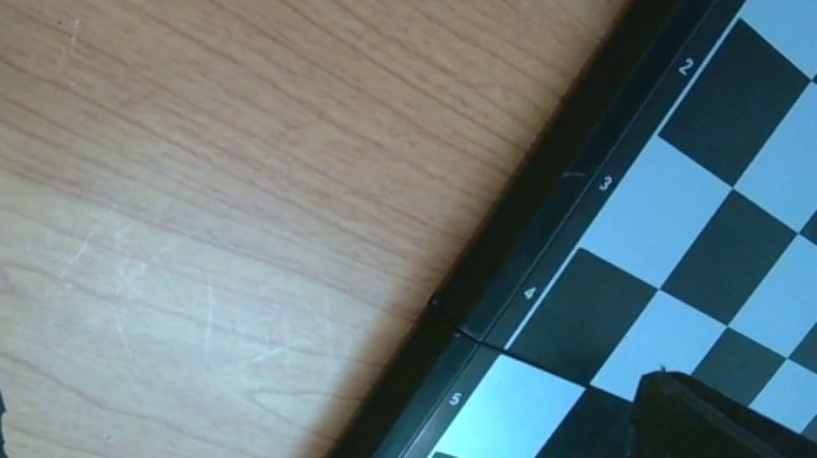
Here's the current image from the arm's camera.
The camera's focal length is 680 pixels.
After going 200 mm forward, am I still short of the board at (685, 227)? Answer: No
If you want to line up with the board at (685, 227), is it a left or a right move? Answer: Right
